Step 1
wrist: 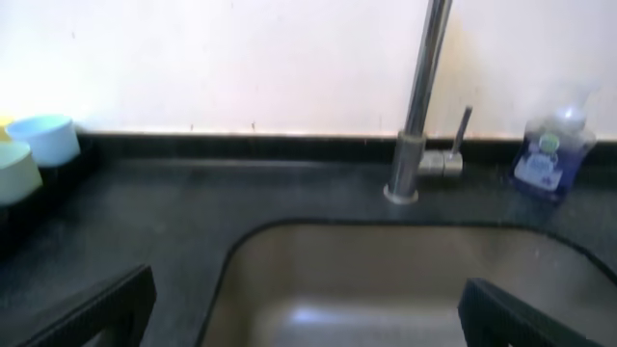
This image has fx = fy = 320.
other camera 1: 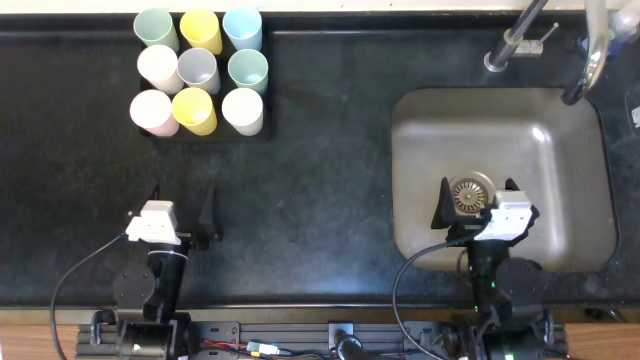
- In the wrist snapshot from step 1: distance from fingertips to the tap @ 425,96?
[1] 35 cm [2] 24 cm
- [1] 35 cm
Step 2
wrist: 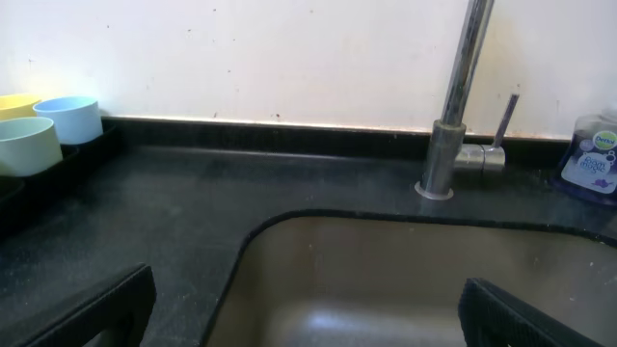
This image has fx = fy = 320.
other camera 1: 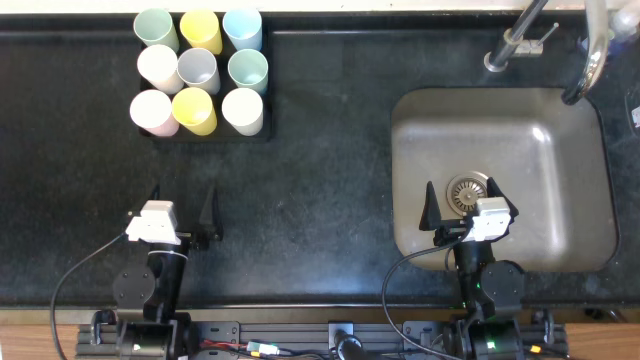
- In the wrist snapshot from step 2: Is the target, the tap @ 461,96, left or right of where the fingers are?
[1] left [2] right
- [2] right
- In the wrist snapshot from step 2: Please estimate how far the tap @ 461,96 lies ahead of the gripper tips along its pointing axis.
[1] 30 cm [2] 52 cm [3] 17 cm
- [1] 30 cm
